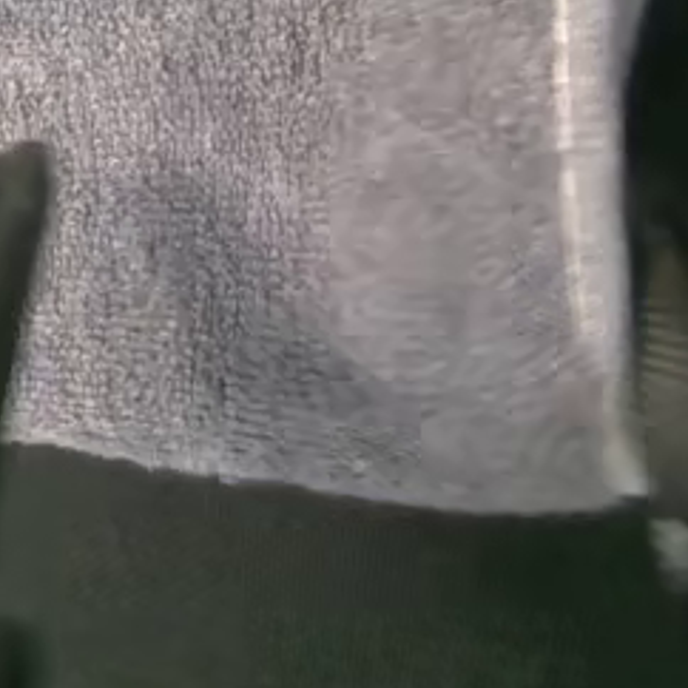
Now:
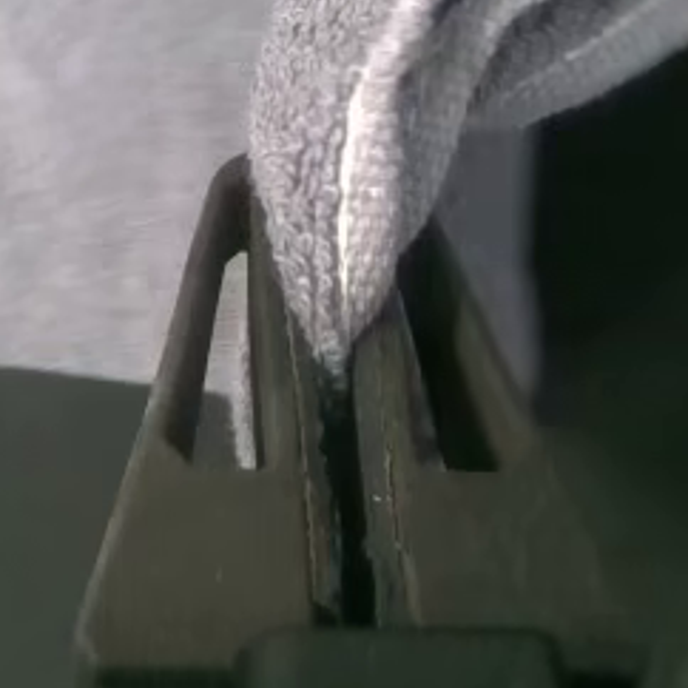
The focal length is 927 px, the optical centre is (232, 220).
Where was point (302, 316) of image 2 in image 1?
moved
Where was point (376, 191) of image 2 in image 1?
moved
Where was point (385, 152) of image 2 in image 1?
moved
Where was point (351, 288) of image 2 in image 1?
moved
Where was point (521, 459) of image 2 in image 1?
on the gripper
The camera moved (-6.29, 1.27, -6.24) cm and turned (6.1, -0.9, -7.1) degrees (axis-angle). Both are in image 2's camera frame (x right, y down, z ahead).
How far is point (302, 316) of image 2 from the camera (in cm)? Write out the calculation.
Match in image 1: it moved, so can't triangulate
Depth ~ 10.4 cm
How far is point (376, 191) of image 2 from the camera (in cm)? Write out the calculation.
Match in image 1: it moved, so can't triangulate
Depth ~ 10.5 cm
